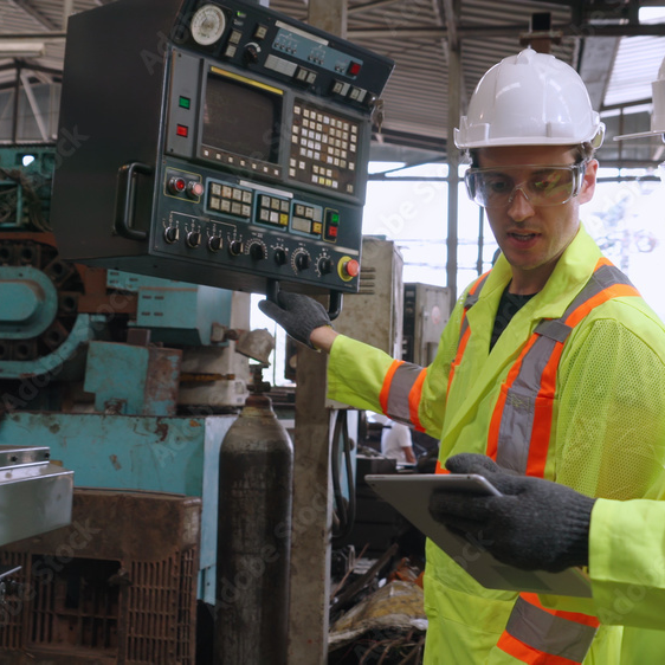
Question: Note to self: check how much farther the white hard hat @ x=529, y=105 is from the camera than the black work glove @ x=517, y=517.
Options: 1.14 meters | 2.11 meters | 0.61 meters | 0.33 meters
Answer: 0.61 meters

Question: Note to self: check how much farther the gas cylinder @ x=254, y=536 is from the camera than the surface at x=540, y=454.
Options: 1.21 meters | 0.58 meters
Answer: 1.21 meters

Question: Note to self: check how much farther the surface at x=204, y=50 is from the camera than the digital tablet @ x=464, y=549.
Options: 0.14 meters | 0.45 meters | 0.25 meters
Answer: 0.45 meters

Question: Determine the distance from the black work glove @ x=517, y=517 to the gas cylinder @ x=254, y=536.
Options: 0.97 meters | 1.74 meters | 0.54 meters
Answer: 1.74 meters

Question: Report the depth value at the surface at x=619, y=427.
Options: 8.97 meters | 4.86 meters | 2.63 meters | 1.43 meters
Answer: 1.43 meters

